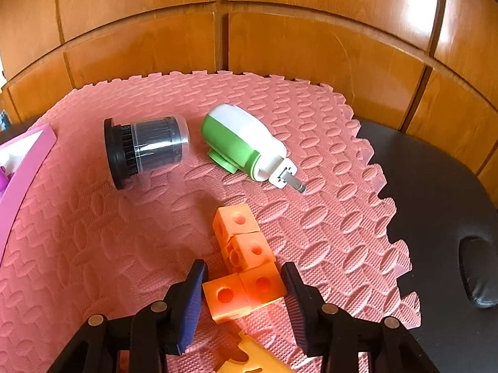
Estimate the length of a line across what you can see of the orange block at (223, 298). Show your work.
Actual size ~ 1.9 cm
Opposite edges: (207, 304), (245, 292)
Size in the image = sqrt((245 - 207)**2 + (304 - 292)**2) = 40 px
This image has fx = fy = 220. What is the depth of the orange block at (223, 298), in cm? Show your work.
Distance = focal length * actual size / size in the image = 220 * 1.9 / 40 = 10.4 cm
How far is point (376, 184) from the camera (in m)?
0.181
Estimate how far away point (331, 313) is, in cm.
7.1
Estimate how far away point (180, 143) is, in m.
0.151
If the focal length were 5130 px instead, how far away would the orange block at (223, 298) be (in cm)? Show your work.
Distance = focal length * actual size / size in the image = 5130 * 1.9 / 40 = 243.7 cm
